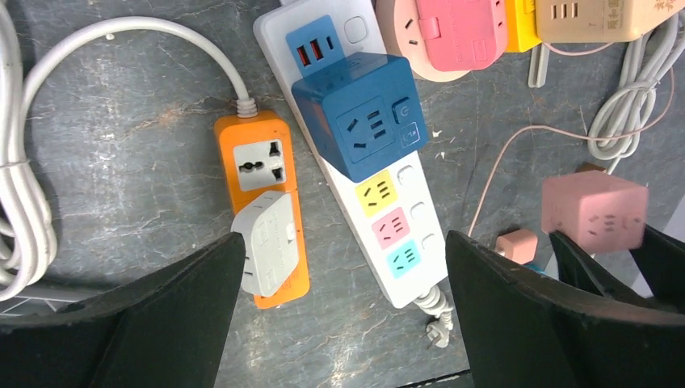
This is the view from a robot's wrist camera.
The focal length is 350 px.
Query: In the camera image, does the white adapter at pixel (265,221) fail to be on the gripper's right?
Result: yes
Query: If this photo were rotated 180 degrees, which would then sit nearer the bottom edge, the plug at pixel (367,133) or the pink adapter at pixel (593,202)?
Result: the plug
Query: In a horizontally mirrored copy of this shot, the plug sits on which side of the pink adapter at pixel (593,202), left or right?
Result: right
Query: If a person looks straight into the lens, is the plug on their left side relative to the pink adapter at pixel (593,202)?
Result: no
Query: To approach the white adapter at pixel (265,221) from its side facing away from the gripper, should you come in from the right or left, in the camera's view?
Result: left
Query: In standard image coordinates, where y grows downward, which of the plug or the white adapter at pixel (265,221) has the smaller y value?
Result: the plug
